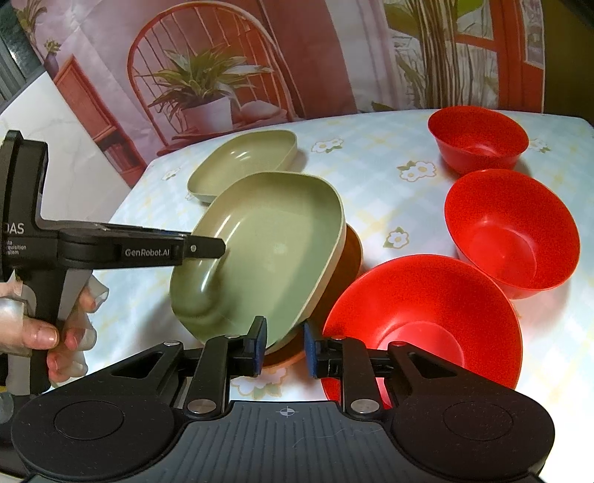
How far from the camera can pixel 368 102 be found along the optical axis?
0.458 meters

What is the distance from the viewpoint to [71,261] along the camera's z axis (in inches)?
4.70

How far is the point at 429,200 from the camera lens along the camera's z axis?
0.809 feet

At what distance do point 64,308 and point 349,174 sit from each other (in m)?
0.312

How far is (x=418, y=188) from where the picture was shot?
0.262 metres

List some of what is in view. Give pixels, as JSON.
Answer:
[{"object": "brown plate", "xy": [351, 260]}]

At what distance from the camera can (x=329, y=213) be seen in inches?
6.90

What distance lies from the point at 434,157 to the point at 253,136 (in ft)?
0.870

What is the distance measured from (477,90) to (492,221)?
0.337m

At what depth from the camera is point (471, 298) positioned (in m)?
0.142

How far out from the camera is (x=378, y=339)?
0.177m

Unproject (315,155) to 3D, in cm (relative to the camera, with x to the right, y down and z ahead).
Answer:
(4.3, -14.1, 35.9)

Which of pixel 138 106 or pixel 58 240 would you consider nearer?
pixel 58 240

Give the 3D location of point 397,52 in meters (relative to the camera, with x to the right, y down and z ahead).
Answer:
(0.195, -0.355, 0.350)

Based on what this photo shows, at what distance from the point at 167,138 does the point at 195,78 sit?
0.759ft

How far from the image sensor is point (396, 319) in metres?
0.179

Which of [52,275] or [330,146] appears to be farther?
[330,146]

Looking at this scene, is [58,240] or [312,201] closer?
[58,240]
